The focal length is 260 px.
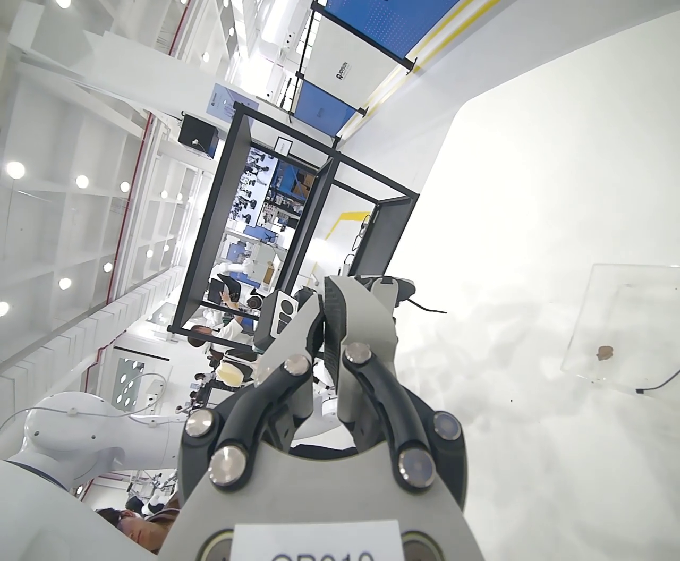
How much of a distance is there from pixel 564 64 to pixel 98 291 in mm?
5974

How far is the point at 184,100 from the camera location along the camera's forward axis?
3.59m

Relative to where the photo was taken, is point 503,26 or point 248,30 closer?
point 503,26

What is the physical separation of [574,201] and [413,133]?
234.5 centimetres

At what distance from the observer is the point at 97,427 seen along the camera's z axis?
375 millimetres

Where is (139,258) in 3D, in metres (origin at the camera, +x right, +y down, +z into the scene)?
(-3.749, -0.396, 4.868)

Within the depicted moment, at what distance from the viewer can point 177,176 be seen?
5.01 meters

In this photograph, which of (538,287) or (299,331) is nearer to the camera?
(299,331)

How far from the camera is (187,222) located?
545.9cm

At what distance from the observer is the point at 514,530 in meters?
0.22

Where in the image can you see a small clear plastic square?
(627,330)

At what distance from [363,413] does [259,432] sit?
0.103ft

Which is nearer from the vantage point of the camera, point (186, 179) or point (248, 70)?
point (248, 70)

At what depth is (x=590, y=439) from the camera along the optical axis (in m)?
0.20

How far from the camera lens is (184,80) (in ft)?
11.51

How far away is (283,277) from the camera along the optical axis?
43.60 inches

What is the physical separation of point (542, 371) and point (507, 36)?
2.25 metres

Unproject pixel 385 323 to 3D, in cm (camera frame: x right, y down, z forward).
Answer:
(1.9, 1.7, 9.3)
